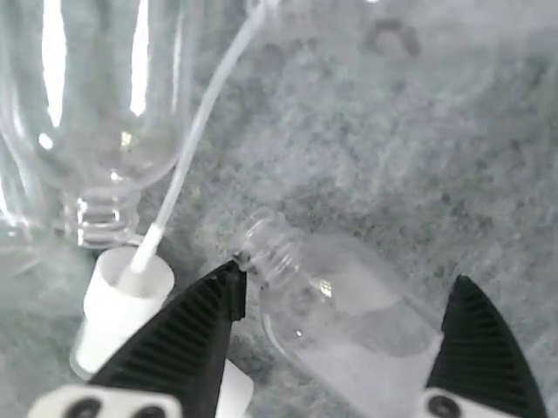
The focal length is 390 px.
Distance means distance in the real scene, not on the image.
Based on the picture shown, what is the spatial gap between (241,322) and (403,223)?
0.068 meters

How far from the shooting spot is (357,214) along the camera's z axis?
0.132m

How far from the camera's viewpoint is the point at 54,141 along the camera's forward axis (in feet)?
0.387

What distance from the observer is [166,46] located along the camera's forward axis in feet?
0.367

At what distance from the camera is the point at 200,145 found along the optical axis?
122 millimetres

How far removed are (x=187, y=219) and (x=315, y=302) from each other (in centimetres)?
5.4

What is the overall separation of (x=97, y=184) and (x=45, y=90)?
0.098 feet

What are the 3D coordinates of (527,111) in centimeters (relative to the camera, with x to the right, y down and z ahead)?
(7.4, -3.0, 12.2)

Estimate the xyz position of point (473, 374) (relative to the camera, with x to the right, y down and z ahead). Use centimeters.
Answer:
(3.9, 3.5, 8.3)

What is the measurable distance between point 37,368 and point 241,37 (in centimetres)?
13.8

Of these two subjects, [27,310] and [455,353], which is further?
[27,310]

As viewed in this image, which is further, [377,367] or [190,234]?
[377,367]

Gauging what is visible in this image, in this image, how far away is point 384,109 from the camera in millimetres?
120

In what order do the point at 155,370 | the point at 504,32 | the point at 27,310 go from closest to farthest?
the point at 155,370
the point at 504,32
the point at 27,310

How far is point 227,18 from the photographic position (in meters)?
0.110

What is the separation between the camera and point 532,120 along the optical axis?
12.3 centimetres

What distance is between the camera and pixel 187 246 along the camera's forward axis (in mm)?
134

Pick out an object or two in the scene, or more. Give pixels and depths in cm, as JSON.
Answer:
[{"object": "capless bottle", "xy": [349, 334], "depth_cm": 14.5}]
